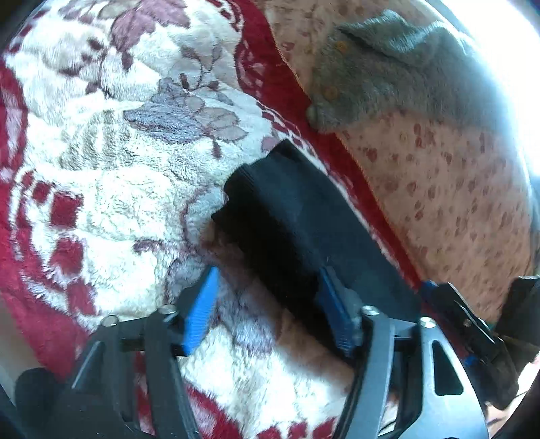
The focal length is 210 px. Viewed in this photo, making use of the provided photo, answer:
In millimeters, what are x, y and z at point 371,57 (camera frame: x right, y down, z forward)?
(203, -319, 273)

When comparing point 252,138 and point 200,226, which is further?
point 252,138

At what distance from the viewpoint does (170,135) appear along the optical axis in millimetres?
157

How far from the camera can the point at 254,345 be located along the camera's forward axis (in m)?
0.118

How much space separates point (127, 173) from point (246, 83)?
24.8 centimetres

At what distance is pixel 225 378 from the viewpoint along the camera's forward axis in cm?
9.9

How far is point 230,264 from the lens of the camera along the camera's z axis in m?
0.138

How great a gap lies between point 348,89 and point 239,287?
368 mm

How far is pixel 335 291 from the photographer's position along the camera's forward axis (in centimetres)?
9.7

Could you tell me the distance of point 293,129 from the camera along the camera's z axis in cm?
30.7

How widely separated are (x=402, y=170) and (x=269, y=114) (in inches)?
11.37

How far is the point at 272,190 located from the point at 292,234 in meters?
0.031

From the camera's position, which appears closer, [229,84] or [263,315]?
[263,315]

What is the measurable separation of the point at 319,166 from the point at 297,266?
206 mm

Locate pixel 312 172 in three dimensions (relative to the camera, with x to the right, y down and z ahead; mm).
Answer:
(42, -45, 185)

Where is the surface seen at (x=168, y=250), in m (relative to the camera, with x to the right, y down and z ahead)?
(-0.062, 0.018, 0.119)

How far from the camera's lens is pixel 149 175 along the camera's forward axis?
0.131 meters

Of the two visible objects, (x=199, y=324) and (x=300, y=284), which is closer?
(x=199, y=324)

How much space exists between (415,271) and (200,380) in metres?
0.508

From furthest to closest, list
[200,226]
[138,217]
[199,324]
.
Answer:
1. [200,226]
2. [138,217]
3. [199,324]

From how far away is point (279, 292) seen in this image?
13.6 cm

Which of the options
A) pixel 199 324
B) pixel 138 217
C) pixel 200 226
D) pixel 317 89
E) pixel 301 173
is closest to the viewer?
pixel 199 324

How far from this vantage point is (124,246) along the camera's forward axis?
104 mm
